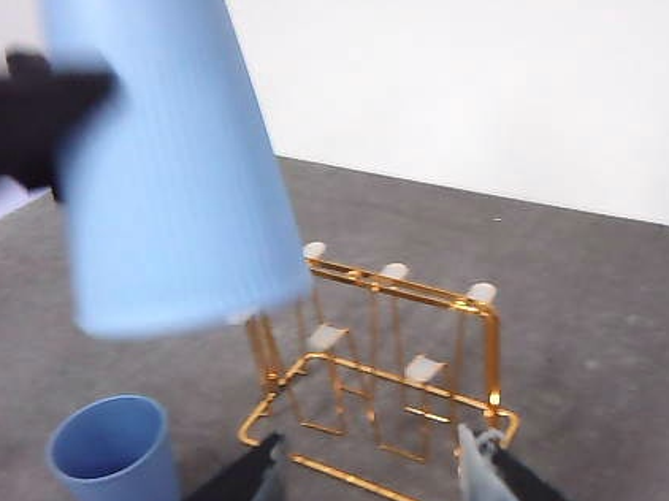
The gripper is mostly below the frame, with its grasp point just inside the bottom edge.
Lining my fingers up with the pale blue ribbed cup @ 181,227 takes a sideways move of 7.4cm to the left.
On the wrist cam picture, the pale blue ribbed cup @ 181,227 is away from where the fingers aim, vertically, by 0.8cm up.
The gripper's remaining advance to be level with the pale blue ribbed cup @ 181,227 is 14.5cm.
